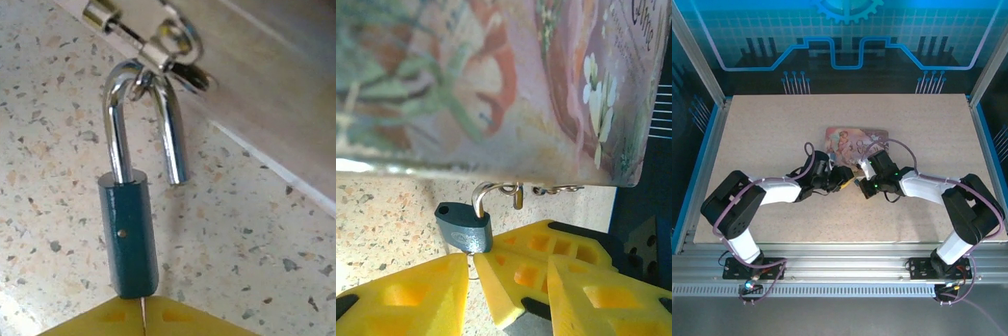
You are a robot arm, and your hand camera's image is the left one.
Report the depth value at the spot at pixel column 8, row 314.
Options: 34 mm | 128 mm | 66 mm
128 mm
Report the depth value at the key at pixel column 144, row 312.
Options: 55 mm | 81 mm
81 mm
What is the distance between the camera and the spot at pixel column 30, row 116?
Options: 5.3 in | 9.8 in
5.3 in
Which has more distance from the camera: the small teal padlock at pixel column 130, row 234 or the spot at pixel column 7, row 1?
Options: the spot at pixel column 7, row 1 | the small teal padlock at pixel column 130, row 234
the spot at pixel column 7, row 1
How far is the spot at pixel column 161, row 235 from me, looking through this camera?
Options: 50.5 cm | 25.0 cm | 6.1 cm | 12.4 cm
12.4 cm
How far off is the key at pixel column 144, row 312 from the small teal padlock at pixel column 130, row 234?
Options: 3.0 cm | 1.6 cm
1.6 cm
